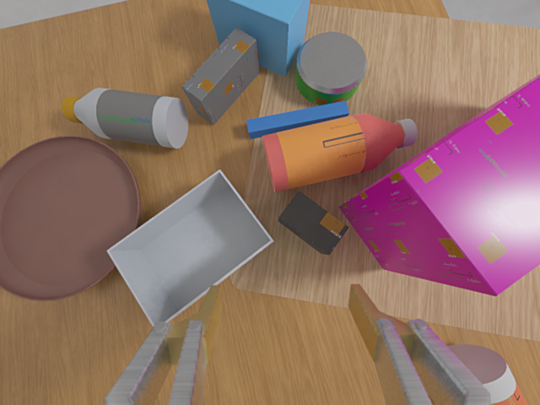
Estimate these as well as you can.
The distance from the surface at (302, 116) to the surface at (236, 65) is 0.094m.
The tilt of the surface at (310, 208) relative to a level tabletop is 0 degrees.
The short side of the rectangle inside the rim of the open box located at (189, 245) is 0.086m.
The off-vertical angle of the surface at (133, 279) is 0 degrees.
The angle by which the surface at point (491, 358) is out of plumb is 0 degrees.
